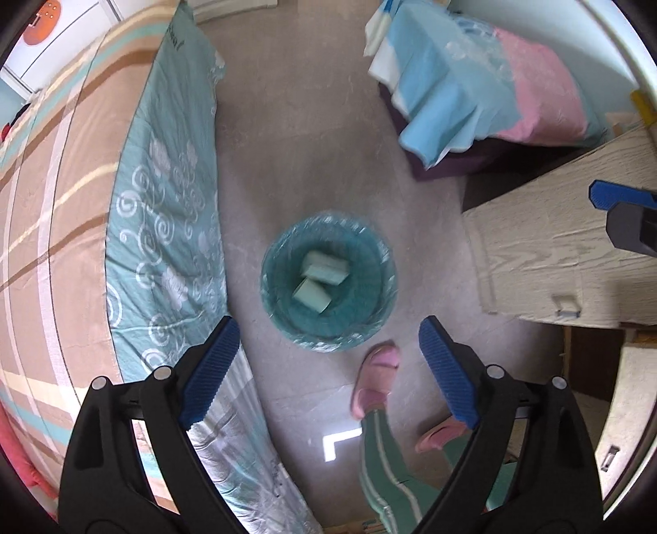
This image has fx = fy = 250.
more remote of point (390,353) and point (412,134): point (390,353)
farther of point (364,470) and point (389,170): point (389,170)
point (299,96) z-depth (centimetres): 75.5
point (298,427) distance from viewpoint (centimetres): 65.7
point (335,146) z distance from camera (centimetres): 74.7
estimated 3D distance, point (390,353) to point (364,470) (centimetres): 36.0
